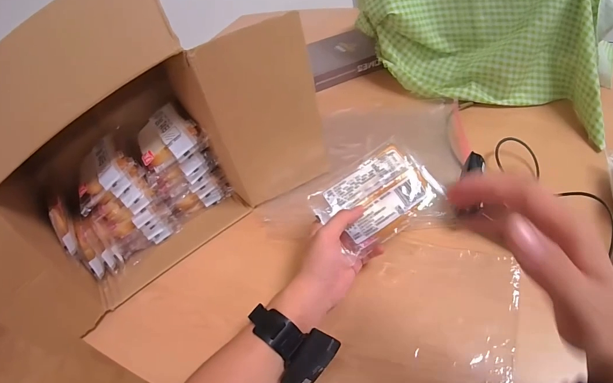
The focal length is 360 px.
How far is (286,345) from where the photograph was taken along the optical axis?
0.349 metres

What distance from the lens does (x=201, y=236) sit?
1.749 feet

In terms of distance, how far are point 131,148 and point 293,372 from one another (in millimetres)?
409

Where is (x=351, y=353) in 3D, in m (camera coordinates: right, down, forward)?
(0.052, 0.188, 0.383)

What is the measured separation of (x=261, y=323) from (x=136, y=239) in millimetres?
286

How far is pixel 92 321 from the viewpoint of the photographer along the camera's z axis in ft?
1.469

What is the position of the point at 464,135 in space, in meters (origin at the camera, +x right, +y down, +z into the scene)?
(0.264, -0.101, 0.560)

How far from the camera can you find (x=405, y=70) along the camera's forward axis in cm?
68.8

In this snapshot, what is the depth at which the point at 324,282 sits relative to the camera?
37.5 centimetres

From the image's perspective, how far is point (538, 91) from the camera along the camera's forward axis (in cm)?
58.6

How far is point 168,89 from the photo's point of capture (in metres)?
0.542

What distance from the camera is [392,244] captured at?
456mm

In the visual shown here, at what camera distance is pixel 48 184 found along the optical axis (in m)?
0.471

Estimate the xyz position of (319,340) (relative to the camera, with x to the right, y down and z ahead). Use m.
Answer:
(0.013, 0.153, 0.345)
